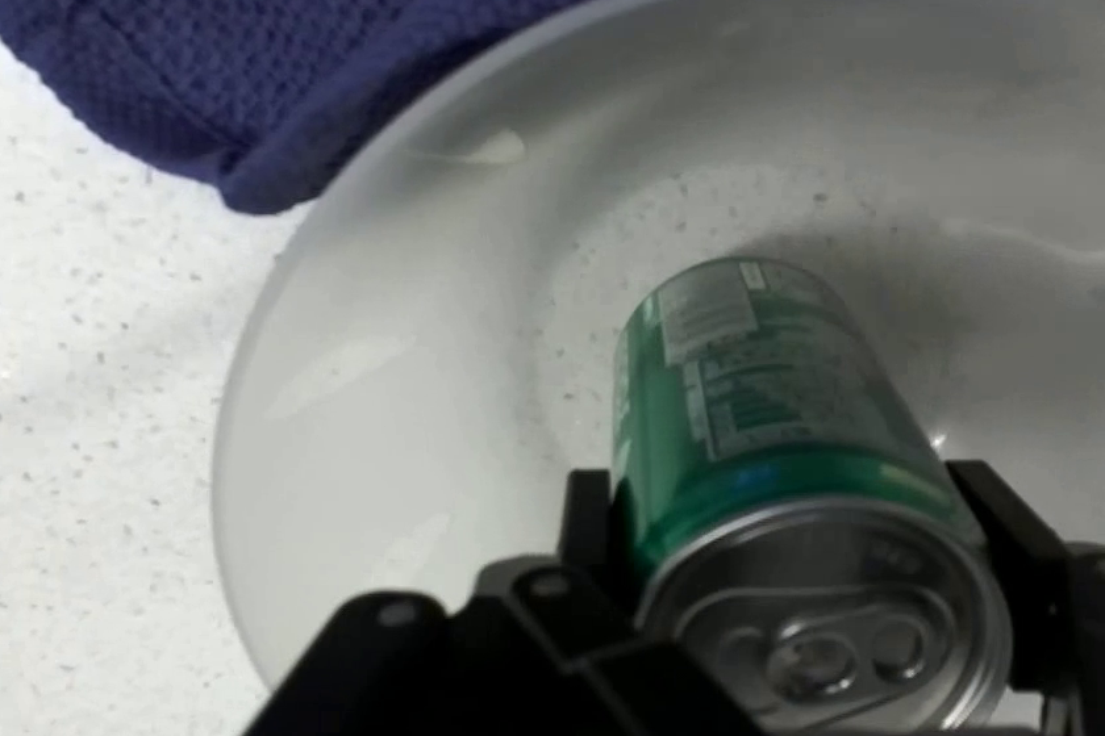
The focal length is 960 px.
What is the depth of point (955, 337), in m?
0.241
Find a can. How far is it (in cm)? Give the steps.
Location: (805, 536)
Opposite edges: (626, 531), (945, 473)
Size in the image = sqrt((945 - 626)**2 + (531 - 473)**2) = 324 px
Physical size ~ 4.7 cm
Depth = focal length * physical size / size in the image = 960 * 4.7 / 324 = 13.9 cm
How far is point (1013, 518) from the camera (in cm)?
14.1
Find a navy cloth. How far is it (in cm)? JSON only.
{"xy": [232, 61], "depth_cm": 20.8}
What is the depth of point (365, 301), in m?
0.191
